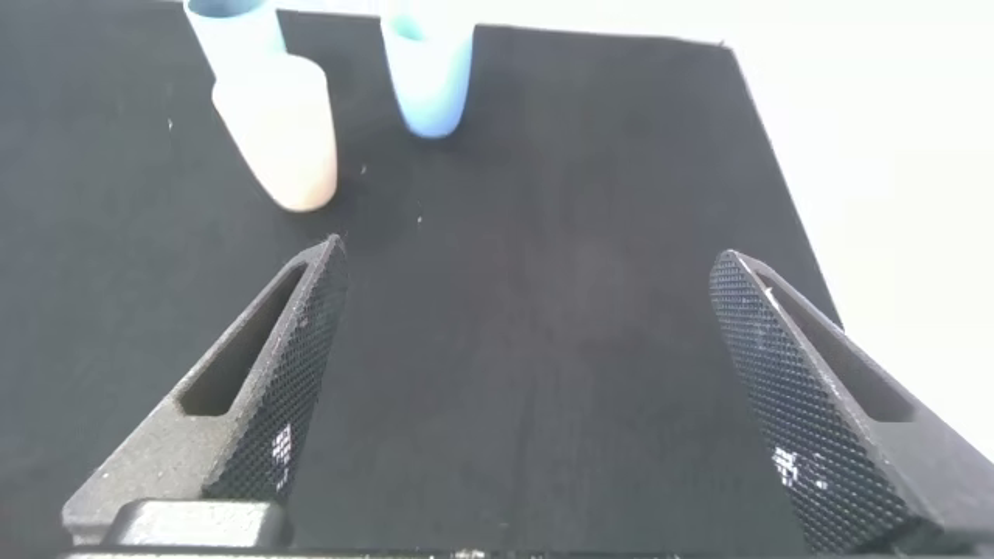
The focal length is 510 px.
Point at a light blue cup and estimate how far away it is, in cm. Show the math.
Pixel: (437, 103)
Edges: (390, 74), (469, 74)
Apparent span = 469 - 390 = 79 px
Physical span ≈ 7.0 cm
Distance = focal length · physical span / apparent span = 510 · 7.0 / 79 = 45.2 cm
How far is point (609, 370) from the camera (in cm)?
35.5
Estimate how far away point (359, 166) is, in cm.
46.2
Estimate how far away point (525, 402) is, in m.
0.338
